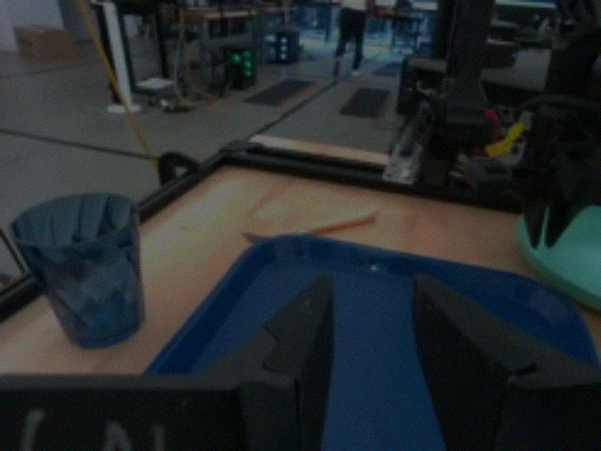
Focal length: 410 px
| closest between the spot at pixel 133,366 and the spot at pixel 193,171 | the spot at pixel 133,366 |
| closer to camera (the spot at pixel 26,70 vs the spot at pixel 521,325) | the spot at pixel 521,325 |
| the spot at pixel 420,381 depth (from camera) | 33.3cm |
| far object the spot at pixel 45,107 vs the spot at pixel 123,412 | the spot at pixel 45,107 |
